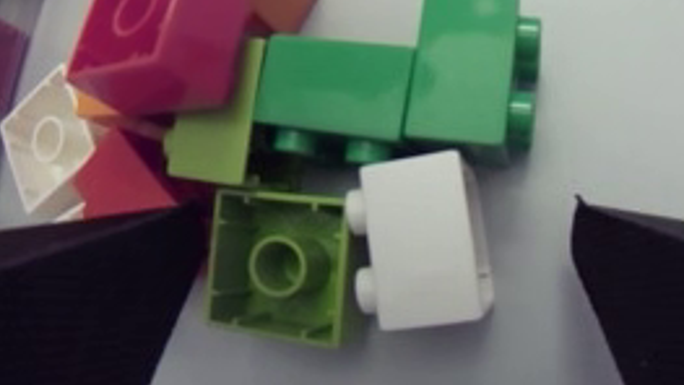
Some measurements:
What distance separates the spot at (511, 87) from the camera (mm)?
=> about 106 millimetres
Does the white brick @ (425, 240) sit beyond the 60 millimetres mark from the camera? True or false?
=> true
Please compare the spot at (659, 300) and the lime brick @ (284, 266) and say which is nearer to the camera.
=> the spot at (659, 300)
Estimate how far the lime brick @ (284, 266) lies from the spot at (604, 113) in the physical scene. In mm, please.
=> about 82 millimetres
